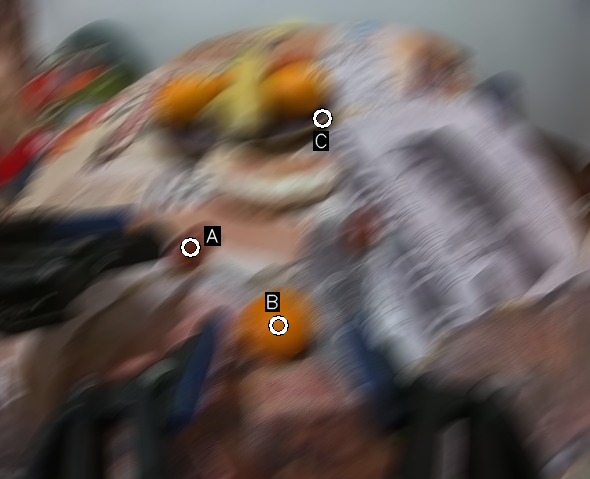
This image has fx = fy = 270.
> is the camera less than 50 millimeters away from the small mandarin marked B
no
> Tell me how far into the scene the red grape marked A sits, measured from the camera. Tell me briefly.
About 156 millimeters from the camera.
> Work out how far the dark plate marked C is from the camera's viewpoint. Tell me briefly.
It's about 233 millimeters away.
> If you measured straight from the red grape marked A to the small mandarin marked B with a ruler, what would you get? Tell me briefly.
It's about 75 millimeters.
